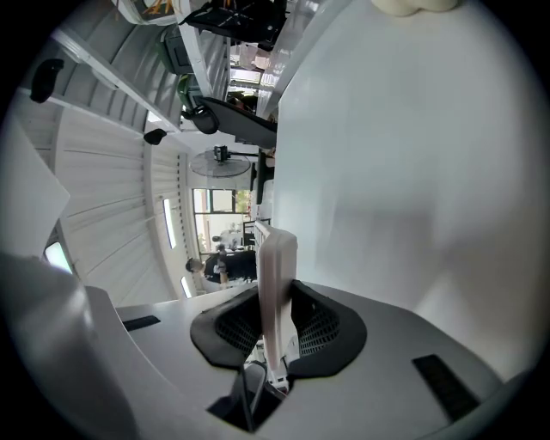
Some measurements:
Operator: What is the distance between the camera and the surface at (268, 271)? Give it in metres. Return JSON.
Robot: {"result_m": 0.080}
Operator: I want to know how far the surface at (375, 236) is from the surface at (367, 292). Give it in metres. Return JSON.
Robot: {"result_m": 0.058}
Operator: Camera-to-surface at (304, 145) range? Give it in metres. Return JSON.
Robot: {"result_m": 0.226}
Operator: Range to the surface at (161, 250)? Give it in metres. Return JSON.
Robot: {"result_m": 2.276}
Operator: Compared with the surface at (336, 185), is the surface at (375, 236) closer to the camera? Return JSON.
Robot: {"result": true}
